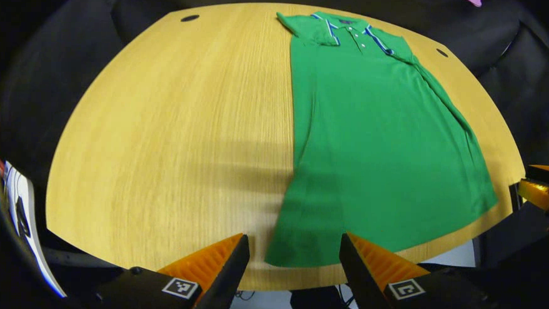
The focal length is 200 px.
Q1. Need depth of the green shirt @ x=382, y=138 from the camera.
A1. 209 mm

Q2. What's the distance to the spot at x=147, y=249 from the camera position?
A2. 142 mm

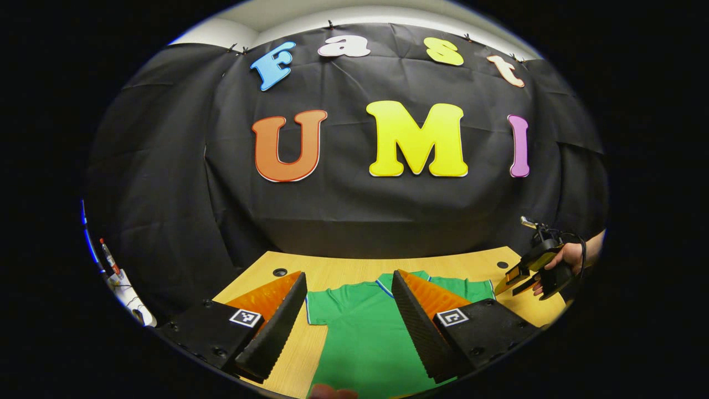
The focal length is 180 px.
Q3. Need depth of the black cloth wall @ x=354, y=210 from the camera.
A3. 586 mm

Q4. What's the distance to the spot at x=476, y=198 from the camera position?
A4. 508 mm

